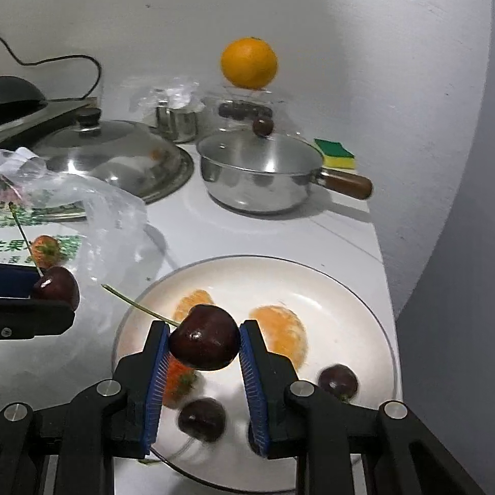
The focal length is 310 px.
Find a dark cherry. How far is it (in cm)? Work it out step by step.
Location: (206, 341)
Endpoints: (186, 366), (229, 314)
Span in the image = sqrt((229 - 186)**2 + (366 - 314)**2) = 67 px
Real span ~ 2.6 cm
Depth = focal length * real span / span in the image = 310 * 2.6 / 67 = 12.0 cm
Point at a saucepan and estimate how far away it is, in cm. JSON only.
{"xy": [254, 174], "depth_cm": 33.3}
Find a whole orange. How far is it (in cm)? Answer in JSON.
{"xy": [248, 61], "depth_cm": 42.1}
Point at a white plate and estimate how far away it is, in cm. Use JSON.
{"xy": [345, 332], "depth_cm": 21.7}
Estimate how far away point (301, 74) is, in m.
0.536
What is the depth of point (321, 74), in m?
0.523
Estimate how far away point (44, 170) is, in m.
0.345
